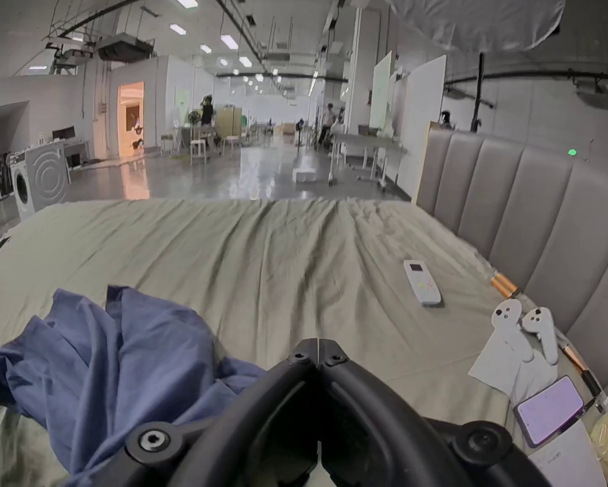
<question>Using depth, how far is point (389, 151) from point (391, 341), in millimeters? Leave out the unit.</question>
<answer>3799</answer>
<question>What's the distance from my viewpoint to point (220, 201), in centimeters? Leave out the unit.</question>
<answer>86.6</answer>
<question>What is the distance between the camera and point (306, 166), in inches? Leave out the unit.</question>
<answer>168.5</answer>
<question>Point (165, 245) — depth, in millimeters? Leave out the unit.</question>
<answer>548</answer>
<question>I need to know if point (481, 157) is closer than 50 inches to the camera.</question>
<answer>Yes</answer>
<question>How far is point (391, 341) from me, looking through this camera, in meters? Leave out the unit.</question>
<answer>0.331</answer>
